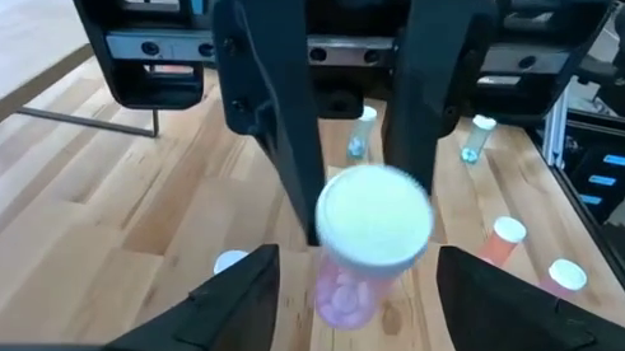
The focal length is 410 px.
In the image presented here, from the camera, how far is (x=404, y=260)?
0.083 meters

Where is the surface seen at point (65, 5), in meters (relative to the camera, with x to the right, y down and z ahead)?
(-0.218, -0.150, 0.377)

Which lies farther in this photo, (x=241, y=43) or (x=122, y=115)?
(x=122, y=115)

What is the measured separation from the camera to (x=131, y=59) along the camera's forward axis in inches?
6.05

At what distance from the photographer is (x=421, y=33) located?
127mm

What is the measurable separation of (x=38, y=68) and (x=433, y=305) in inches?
13.90

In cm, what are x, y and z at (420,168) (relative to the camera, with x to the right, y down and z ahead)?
(3.2, -0.2, 12.1)

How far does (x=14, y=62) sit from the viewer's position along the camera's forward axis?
0.925ft

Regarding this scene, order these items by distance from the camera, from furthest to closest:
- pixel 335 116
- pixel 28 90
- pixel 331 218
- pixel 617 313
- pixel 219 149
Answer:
pixel 219 149
pixel 617 313
pixel 28 90
pixel 335 116
pixel 331 218

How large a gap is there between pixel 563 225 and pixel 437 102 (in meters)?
0.444

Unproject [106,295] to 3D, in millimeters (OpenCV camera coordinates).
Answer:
(-161, 95, 324)

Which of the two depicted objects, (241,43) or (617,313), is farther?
(617,313)

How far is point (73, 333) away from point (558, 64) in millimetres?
340

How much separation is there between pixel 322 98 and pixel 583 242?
0.437 metres

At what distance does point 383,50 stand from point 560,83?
6.9 cm

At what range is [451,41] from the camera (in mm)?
128

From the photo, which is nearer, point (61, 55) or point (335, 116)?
point (335, 116)

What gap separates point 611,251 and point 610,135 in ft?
0.992

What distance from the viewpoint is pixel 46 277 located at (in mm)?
328

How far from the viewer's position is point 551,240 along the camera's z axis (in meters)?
0.451

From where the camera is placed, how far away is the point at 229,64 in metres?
0.139

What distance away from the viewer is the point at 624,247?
1767 millimetres

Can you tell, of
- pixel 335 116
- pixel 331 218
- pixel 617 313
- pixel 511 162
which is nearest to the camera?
pixel 331 218
